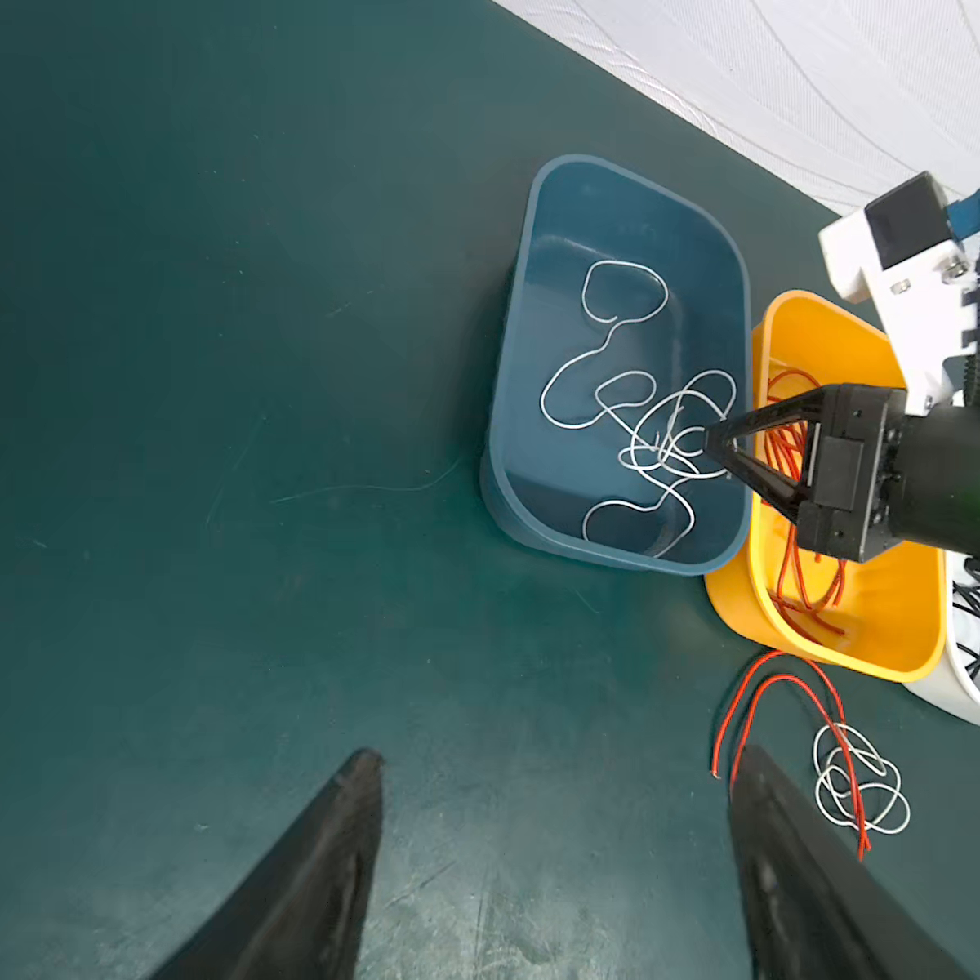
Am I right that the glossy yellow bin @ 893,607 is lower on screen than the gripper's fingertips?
No.

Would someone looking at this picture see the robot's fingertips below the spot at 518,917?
No.

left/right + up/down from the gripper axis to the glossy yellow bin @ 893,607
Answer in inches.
You'd move 9.6 in right and 6.7 in down.

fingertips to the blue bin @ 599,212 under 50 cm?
Yes.

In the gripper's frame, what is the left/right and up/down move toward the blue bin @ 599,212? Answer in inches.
The gripper should go 1.2 in right and 2.7 in up.

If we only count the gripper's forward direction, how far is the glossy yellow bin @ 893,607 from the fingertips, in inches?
The glossy yellow bin @ 893,607: 9.9 in.

